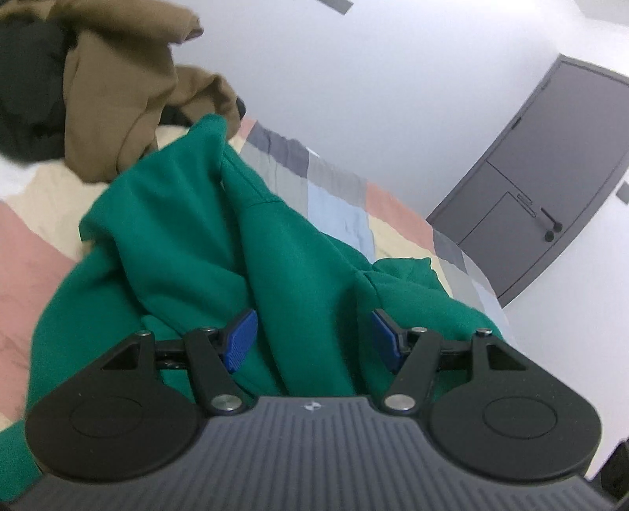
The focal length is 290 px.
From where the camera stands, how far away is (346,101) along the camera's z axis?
1468mm

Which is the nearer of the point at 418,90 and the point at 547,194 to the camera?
the point at 547,194

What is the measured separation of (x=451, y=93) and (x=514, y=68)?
0.486m

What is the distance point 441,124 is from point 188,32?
1538mm

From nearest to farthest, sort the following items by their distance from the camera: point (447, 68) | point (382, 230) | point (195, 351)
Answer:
point (195, 351) → point (382, 230) → point (447, 68)

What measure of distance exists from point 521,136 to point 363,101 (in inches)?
38.07

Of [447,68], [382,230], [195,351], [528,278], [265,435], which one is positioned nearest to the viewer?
[265,435]

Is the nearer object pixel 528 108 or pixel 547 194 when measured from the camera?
pixel 547 194

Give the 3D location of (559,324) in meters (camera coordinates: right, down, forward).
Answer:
(0.982, 0.315, 0.857)

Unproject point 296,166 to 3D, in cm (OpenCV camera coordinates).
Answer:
(-3.9, -17.2, 62.6)

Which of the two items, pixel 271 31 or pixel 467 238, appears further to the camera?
pixel 467 238

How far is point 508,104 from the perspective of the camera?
1383 mm

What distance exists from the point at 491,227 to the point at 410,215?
0.931 meters

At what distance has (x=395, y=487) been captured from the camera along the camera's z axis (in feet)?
0.120

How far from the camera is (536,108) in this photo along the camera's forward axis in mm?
1262

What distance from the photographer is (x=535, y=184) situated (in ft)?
3.897

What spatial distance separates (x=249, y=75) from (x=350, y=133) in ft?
2.124

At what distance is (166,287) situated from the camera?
20.7 centimetres

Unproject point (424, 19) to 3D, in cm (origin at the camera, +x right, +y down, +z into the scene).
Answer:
(58.0, -119.4, 114.8)

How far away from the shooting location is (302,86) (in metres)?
1.417

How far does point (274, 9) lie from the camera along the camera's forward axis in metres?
1.152

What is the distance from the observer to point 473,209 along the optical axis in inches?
60.82

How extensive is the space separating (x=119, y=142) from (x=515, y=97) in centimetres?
197.4
